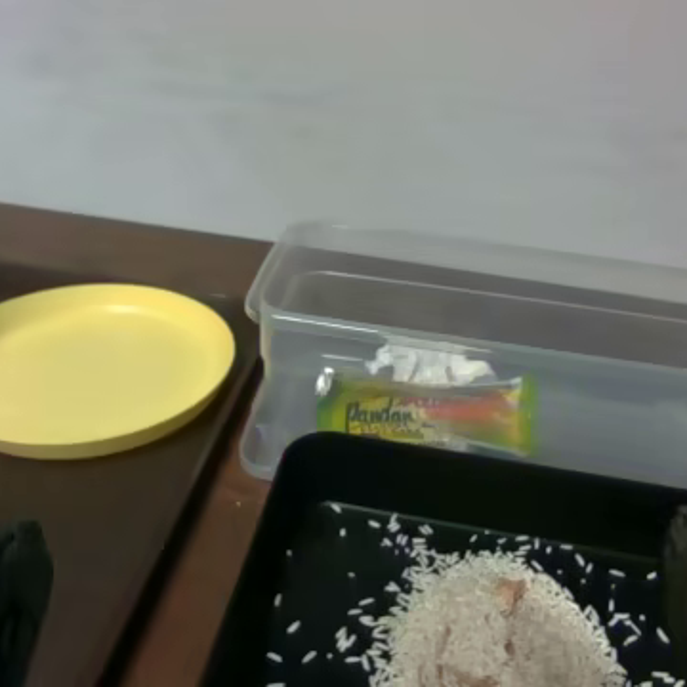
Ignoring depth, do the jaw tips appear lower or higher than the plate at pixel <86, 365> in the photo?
lower
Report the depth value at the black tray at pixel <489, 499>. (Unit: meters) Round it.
roughly 0.31 m
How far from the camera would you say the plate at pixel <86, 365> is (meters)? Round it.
roughly 0.41 m
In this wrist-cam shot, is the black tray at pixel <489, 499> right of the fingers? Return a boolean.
true
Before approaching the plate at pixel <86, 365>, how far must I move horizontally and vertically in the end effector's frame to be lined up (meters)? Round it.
0.17 m to the left, 0.11 m down
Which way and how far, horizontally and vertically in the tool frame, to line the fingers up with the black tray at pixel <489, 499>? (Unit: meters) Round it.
0.07 m to the right, 0.13 m down
